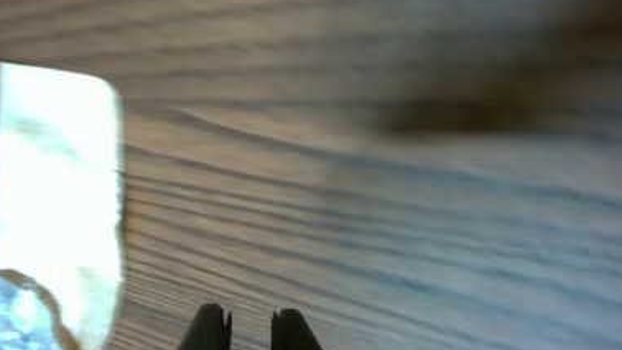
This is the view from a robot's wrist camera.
(1) The point at (x=427, y=148) further away than the point at (x=433, y=339)?
(A) Yes (B) No
Solution: B
(2) How far would I have to move to get from the point at (x=402, y=194) to the point at (x=463, y=186) in a straight line? A rough figure will do.
Solution: 14 millimeters
(3) what depth is the point at (x=206, y=316) at
(A) 168 millimeters (B) 87 millimeters (C) 627 millimeters (D) 325 millimeters
Solution: B
